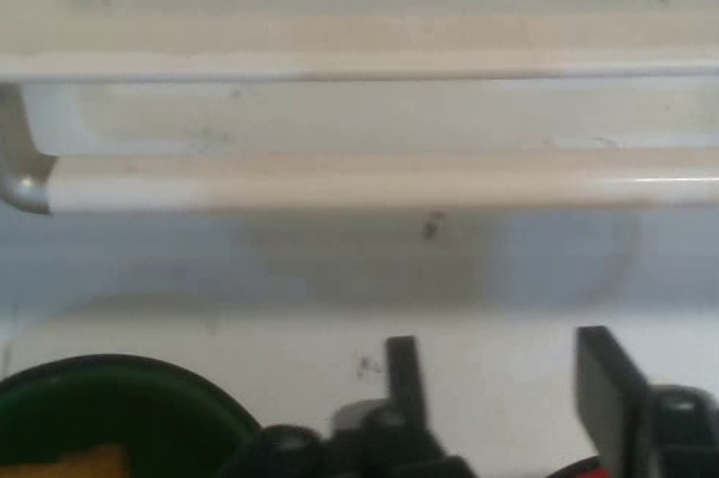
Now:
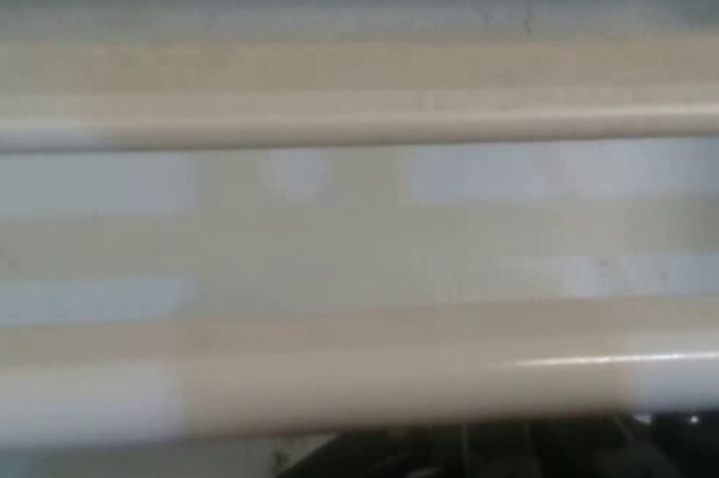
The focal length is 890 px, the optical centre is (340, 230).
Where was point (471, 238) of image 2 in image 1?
[572, 87]
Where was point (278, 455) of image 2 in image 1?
[429, 227]
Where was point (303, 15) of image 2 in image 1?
out of view
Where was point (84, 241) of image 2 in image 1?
[300, 82]
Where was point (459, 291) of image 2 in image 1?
[560, 125]
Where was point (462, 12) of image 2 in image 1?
out of view
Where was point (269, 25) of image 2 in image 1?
out of view
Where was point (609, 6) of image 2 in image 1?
out of view
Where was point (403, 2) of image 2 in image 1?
out of view
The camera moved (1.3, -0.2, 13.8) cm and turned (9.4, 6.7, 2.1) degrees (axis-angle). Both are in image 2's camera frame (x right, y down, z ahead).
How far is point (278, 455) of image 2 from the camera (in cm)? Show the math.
Match in image 1: (429, 227)
Lens distortion: small
Without the rotation = (429, 227) rotated by (-9.4, -6.7, -2.1) degrees = (327, 373)
Shift in y = 373 - 455 = -82 px
Pixels from centre = 373 - 230 = 143 px
Depth = (focal length × move down - pixels from centre × move ahead) / shift = (890 × (-0.2) - 143 × 13.8) / (-82) = (-178 - 1973.4) / (-82) = -2151.4 / (-82) = 26.2 cm
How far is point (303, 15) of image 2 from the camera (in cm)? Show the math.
Match in image 1: out of view, so can't triangulate
Depth by eye ≈ 34.3 cm
